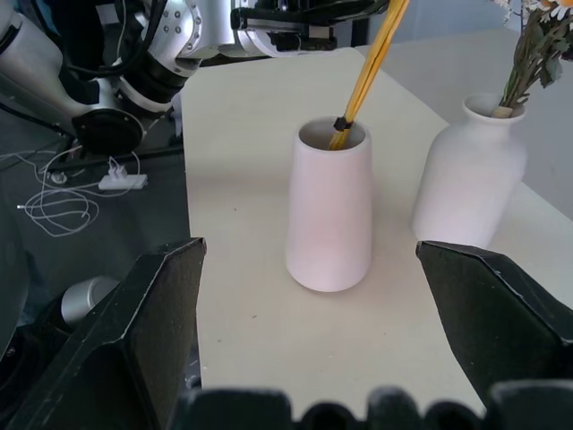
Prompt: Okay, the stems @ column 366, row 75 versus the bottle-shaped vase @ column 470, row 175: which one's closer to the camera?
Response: stems

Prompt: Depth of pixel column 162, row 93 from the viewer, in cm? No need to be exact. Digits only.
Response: 35

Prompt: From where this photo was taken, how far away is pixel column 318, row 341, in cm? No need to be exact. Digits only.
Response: 28

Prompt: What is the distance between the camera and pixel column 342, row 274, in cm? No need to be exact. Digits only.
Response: 30

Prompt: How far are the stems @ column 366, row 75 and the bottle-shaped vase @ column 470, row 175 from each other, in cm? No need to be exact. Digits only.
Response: 13

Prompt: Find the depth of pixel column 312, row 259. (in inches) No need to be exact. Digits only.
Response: 11

